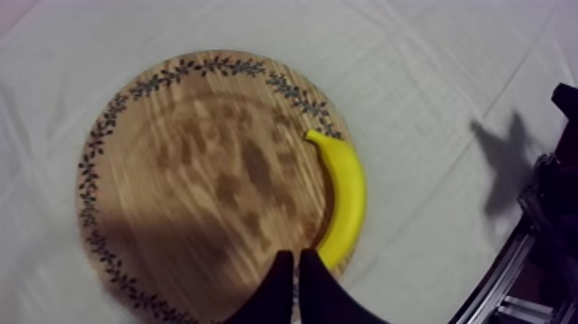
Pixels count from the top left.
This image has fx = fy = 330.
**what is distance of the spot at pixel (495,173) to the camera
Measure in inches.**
13.2 in

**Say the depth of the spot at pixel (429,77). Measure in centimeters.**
34.1 cm

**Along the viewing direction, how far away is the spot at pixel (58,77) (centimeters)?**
29.1 cm

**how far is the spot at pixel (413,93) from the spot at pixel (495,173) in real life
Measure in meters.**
0.139 m

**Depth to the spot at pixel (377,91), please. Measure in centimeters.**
33.0 cm

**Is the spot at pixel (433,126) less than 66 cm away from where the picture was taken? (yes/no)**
yes

